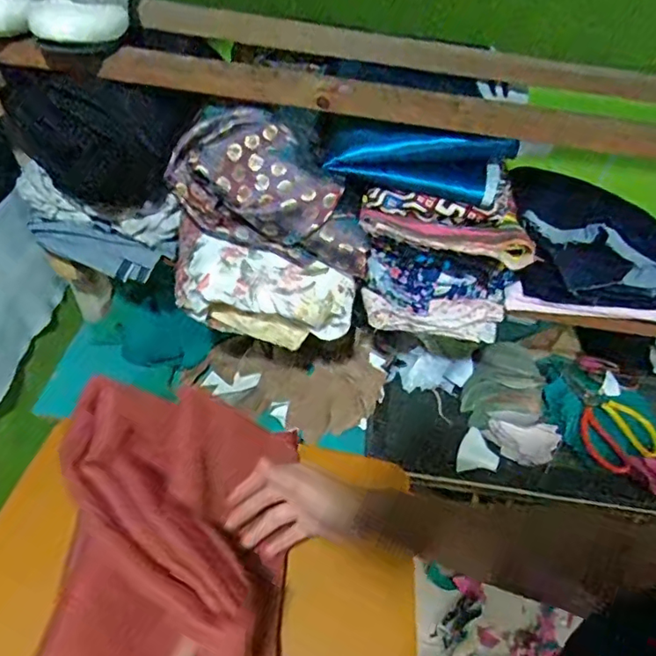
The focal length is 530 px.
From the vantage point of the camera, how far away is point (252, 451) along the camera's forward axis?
1.906 feet

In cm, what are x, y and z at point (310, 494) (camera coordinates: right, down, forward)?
(-1.5, 14.8, 47.5)

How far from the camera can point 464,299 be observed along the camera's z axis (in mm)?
665

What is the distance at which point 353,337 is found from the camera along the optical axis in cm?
90.1

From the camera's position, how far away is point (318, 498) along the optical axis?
0.47 metres

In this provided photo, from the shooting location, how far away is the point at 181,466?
20.80 inches

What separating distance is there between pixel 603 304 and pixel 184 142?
1.736 ft

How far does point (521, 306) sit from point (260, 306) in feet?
1.09

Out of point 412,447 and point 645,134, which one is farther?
point 412,447

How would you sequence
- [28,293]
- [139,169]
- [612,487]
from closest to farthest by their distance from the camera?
[139,169] → [612,487] → [28,293]

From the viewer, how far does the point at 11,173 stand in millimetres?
706

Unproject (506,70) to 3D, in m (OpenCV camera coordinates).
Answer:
(0.240, -0.345, 0.718)

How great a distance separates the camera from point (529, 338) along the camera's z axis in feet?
3.30

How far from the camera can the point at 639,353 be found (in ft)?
3.26

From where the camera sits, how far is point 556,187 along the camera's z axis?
0.77 metres

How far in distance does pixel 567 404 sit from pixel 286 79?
2.151 feet

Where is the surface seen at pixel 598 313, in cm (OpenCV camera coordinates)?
(34.5, -1.8, 68.2)

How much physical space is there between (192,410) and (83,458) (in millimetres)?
115

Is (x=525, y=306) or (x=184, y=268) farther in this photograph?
(x=525, y=306)

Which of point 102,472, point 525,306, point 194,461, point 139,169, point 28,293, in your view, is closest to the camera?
point 102,472

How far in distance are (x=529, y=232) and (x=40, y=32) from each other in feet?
1.78

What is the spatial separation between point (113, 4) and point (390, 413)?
63.2 centimetres

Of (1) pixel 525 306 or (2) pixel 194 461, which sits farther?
(1) pixel 525 306
